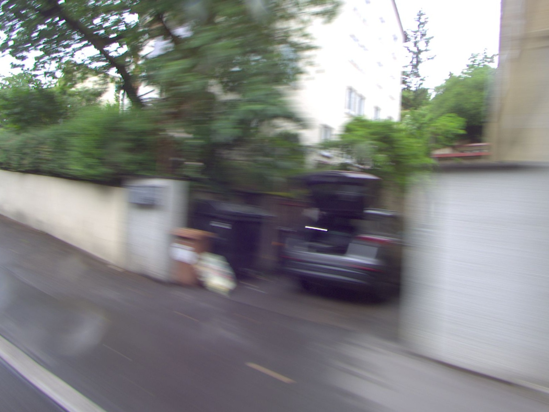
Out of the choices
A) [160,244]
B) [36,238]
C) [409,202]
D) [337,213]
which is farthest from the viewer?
[409,202]

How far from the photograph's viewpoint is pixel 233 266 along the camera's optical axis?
6.08 m

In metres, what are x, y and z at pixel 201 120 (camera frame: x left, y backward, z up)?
(1.41, -6.63, 1.59)

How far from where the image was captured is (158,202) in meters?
5.53

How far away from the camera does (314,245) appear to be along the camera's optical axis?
19.3 ft

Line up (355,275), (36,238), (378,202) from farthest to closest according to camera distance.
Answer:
1. (378,202)
2. (36,238)
3. (355,275)

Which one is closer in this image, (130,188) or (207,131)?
(130,188)

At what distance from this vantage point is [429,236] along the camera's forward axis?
135 inches

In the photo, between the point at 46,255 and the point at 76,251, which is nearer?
the point at 46,255

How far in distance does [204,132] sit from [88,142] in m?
2.05

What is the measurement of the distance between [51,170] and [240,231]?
505cm

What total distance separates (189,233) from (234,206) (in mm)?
1195

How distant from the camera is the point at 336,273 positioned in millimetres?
5187

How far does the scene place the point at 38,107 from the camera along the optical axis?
1062cm

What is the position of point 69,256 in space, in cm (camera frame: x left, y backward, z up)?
(392, -653, -93)

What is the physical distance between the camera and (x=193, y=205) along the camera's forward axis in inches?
258

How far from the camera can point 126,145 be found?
5.86m

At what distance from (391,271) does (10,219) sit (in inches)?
424

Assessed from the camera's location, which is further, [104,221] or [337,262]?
[104,221]

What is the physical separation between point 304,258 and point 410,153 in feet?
27.7

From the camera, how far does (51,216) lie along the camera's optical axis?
26.6ft

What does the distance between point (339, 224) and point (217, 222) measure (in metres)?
2.78

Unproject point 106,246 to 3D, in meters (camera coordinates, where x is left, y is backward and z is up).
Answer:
(3.14, -6.36, -0.73)
